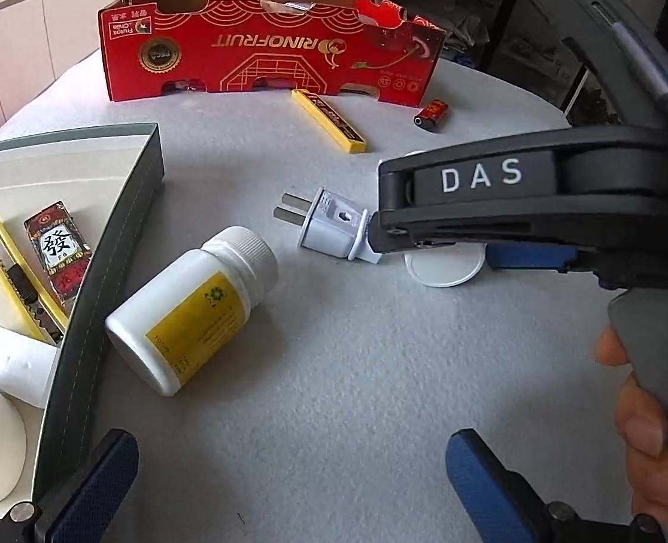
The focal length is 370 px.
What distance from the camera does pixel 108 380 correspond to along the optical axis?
4.55 inches

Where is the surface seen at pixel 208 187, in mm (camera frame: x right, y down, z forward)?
(-70, -49, 196)

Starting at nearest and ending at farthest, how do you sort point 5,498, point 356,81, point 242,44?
1. point 5,498
2. point 242,44
3. point 356,81

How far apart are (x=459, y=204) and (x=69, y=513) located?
0.118m

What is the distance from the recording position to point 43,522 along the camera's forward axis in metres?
0.046

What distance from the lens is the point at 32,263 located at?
132 millimetres

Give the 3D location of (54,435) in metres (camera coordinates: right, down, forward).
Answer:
(-0.082, 0.046, 0.077)

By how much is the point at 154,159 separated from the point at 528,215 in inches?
6.56

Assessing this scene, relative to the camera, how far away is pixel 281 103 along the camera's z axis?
284 mm

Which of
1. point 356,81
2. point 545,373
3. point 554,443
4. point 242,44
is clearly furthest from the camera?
point 356,81

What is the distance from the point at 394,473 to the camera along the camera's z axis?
11.9 cm

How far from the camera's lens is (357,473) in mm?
117

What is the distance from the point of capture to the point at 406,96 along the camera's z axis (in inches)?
12.89

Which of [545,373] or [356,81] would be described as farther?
[356,81]

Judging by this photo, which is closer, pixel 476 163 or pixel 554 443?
pixel 476 163

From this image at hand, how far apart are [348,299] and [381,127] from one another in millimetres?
183

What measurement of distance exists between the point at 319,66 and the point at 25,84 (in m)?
1.291

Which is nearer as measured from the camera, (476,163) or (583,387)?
(476,163)

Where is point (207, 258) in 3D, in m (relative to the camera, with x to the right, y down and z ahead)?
(-0.043, -0.005, 0.120)

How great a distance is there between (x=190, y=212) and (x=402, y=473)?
15.8cm

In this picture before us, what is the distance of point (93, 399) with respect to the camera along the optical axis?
110 millimetres

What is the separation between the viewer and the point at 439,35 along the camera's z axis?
0.906 feet

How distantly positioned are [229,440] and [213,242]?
0.072m
